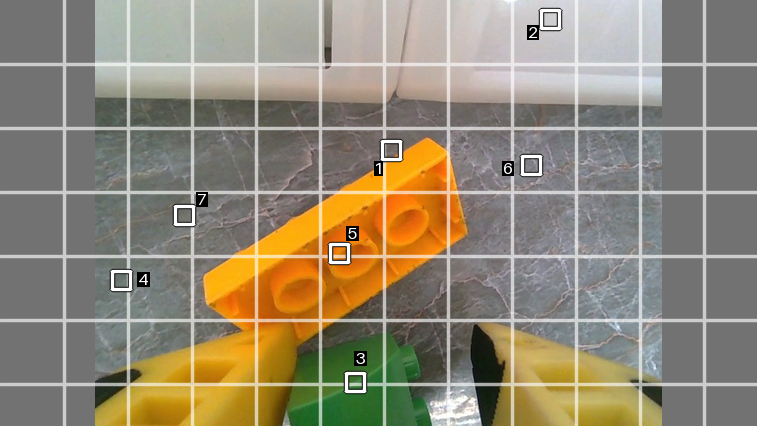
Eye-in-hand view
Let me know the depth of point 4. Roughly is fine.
10 cm

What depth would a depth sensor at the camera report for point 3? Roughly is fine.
8 cm

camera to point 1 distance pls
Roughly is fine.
11 cm

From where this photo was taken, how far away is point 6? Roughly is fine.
12 cm

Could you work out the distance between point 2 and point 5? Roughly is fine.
7 cm

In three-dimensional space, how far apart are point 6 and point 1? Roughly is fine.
5 cm

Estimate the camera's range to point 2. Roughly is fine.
7 cm

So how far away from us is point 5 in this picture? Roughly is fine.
8 cm

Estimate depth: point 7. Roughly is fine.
10 cm

